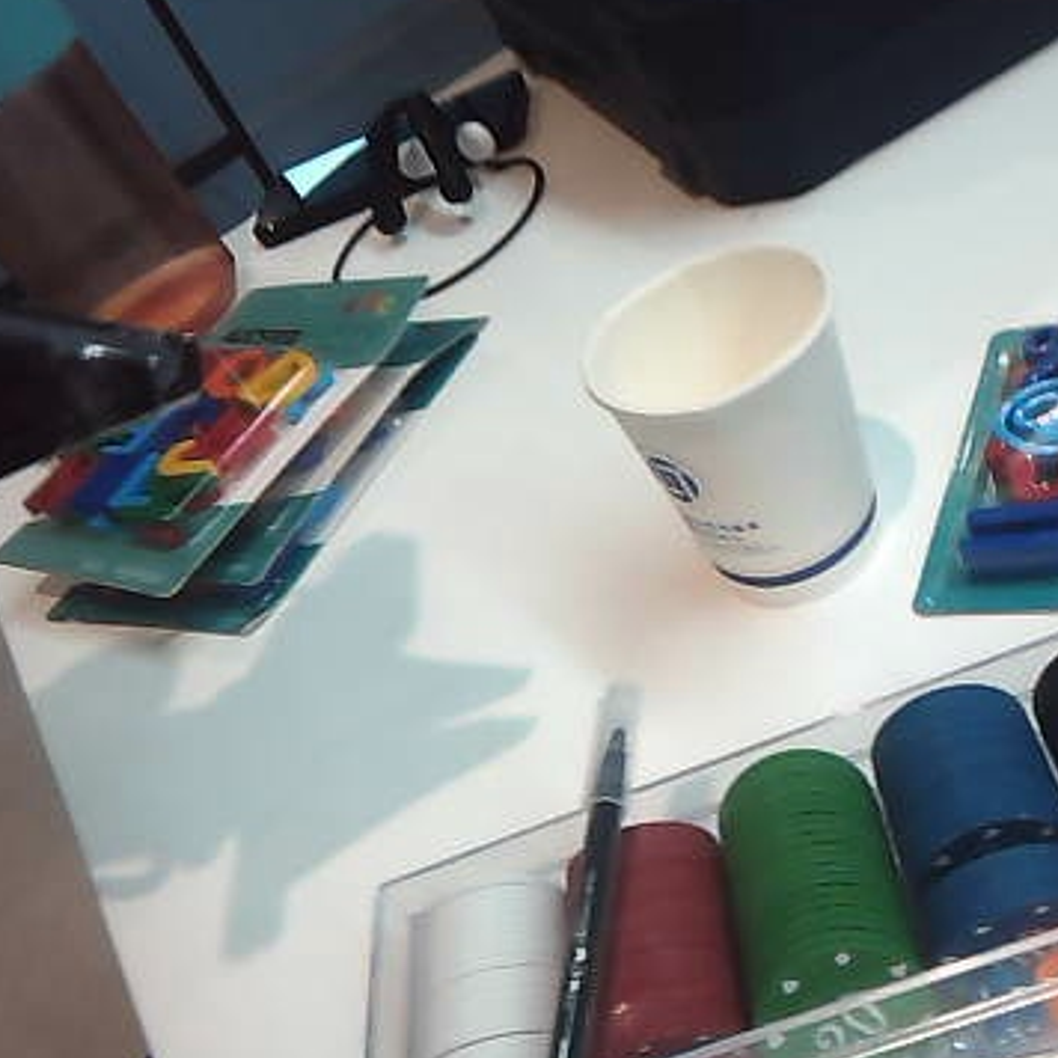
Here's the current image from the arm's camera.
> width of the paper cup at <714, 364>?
roughly 2.3 inches
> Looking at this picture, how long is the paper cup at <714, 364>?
roughly 3.9 inches
